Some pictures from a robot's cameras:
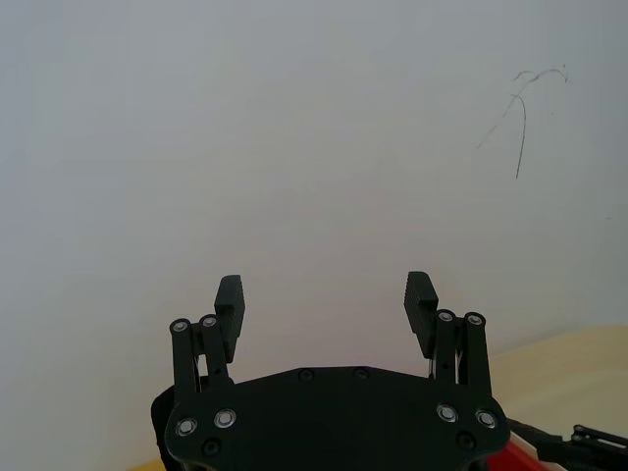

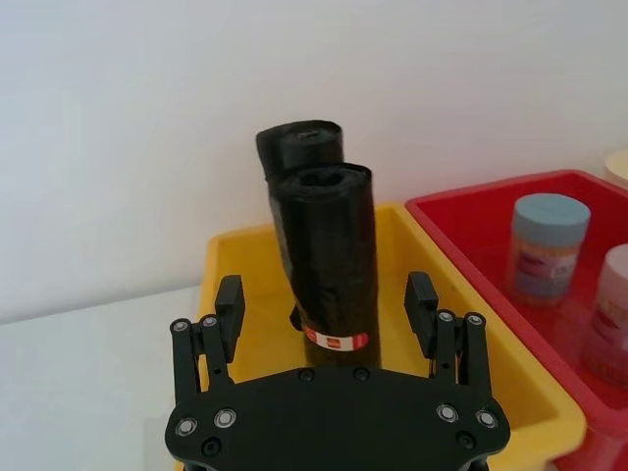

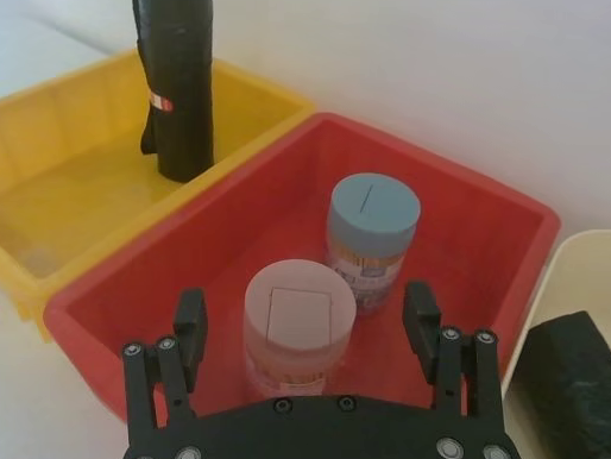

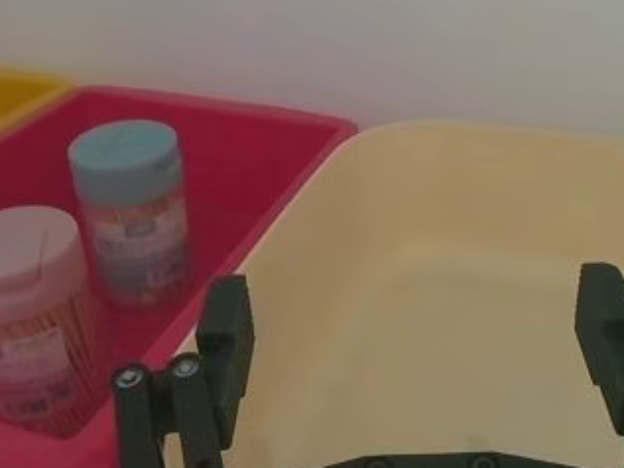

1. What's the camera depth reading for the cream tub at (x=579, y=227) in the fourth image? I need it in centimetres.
It's about 38.3cm away.
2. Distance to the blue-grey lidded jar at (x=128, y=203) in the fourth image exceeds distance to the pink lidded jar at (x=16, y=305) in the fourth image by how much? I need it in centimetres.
6.6cm more distance.
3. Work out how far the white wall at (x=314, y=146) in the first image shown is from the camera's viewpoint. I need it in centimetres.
Looks like 39.5cm.
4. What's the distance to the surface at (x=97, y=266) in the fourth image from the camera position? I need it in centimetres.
Approximately 38.3cm.
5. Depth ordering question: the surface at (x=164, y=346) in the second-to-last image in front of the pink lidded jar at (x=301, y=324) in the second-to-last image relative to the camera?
Yep
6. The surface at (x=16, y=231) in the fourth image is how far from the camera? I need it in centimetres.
Its depth is about 30.4cm.
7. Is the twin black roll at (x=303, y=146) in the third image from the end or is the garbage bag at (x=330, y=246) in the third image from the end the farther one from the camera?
The twin black roll is further away.
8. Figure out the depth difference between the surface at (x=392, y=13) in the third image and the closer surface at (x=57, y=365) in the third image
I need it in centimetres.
About 5.8cm.
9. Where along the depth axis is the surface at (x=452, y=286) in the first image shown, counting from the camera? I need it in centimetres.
Somewhere near 49.7cm.
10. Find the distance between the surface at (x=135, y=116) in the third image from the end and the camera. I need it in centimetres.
About 33.9cm from the camera.
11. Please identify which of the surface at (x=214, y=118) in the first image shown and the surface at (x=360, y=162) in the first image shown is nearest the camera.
The surface at (x=214, y=118) in the first image shown, I think.
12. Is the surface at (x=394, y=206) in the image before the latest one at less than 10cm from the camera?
Nope
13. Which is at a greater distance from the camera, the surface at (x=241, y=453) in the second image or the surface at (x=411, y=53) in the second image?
The surface at (x=411, y=53) in the second image is further away.
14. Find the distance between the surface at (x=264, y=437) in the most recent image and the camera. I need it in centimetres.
About 31.8cm from the camera.
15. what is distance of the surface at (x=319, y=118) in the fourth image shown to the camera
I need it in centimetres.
About 40.9cm.
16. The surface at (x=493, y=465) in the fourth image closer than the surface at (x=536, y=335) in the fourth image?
Yep
